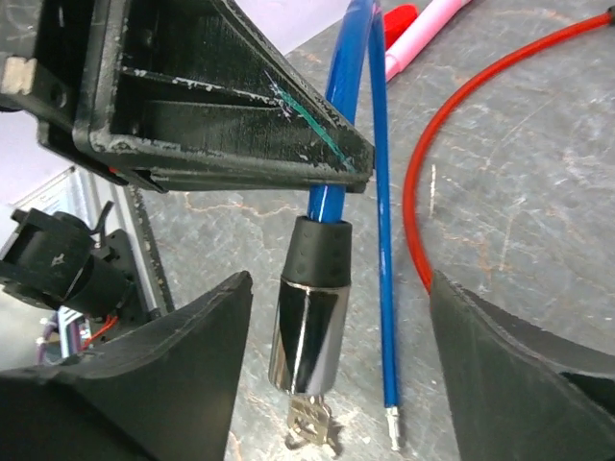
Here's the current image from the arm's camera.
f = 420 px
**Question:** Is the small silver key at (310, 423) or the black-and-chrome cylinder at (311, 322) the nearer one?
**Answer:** the black-and-chrome cylinder

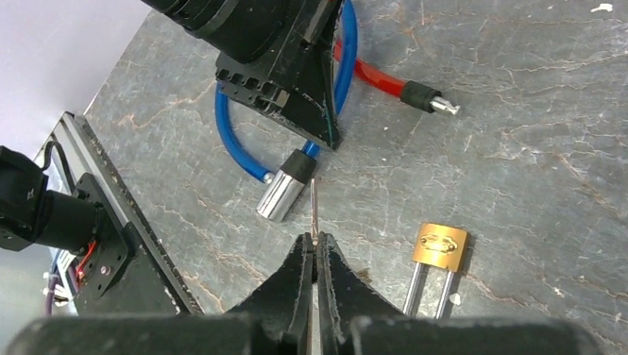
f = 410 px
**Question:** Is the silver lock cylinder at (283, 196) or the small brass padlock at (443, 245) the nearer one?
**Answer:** the small brass padlock

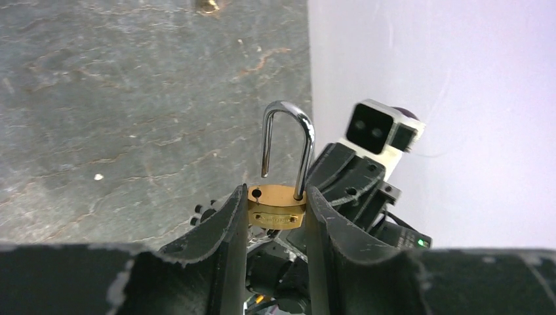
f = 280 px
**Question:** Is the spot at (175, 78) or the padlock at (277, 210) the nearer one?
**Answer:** the padlock at (277, 210)

